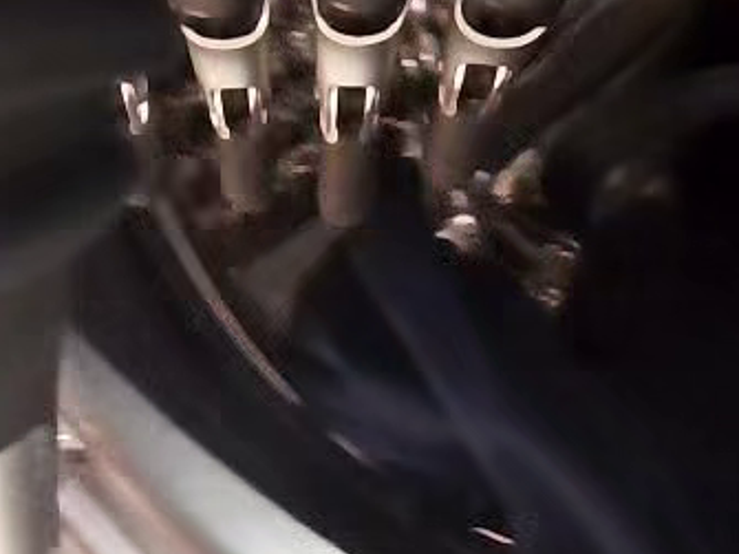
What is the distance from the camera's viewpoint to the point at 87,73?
67 millimetres

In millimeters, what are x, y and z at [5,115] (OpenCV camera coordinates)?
(-34, -15, 63)

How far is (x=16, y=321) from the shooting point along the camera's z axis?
7.7 cm

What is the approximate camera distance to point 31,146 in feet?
0.223

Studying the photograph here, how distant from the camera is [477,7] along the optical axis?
5.02 inches

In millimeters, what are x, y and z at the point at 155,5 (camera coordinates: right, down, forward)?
(-21, -27, 70)

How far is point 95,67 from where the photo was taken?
0.221ft

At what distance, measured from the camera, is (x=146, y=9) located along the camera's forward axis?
0.069 metres

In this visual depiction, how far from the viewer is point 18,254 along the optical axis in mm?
70

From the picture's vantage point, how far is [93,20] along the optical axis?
6.5 centimetres

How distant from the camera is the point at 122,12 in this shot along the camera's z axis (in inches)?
2.63

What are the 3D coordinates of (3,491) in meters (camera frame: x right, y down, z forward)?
(-0.054, 0.031, 0.093)
